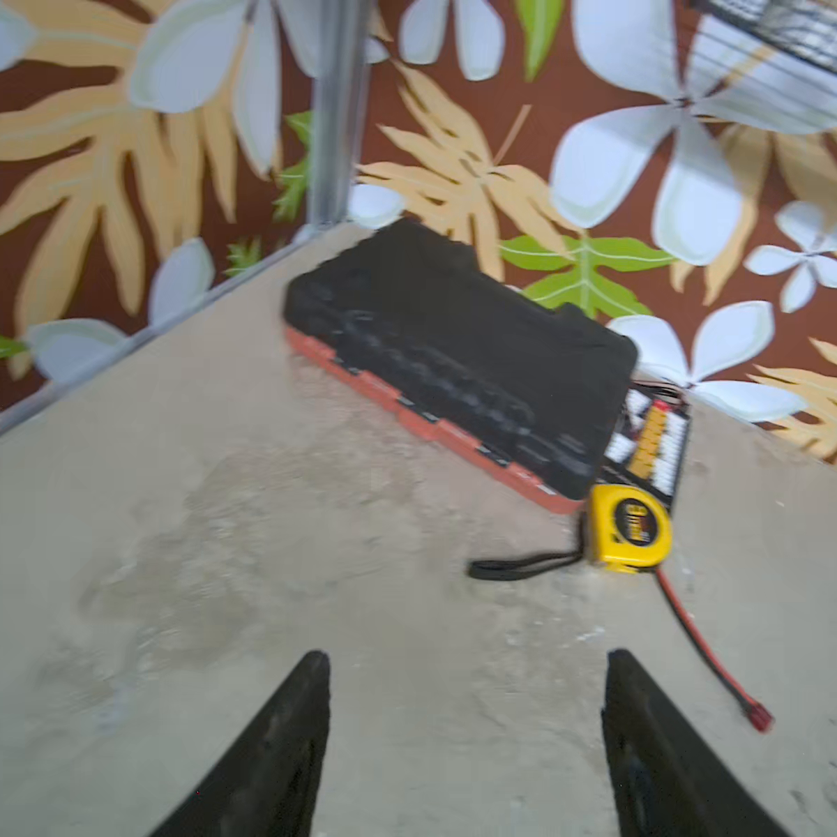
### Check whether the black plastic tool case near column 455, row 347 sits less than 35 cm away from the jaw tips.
Yes.

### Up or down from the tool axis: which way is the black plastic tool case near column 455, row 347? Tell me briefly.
The gripper should go down.

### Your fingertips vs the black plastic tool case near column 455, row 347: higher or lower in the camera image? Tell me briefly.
In the camera image, the fingertips appear lower than the black plastic tool case near column 455, row 347.

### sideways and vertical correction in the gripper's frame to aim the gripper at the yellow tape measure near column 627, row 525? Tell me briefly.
Go 11.6 cm right and 12.9 cm down.

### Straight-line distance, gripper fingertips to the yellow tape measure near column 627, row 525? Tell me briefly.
26.6 cm in a straight line.

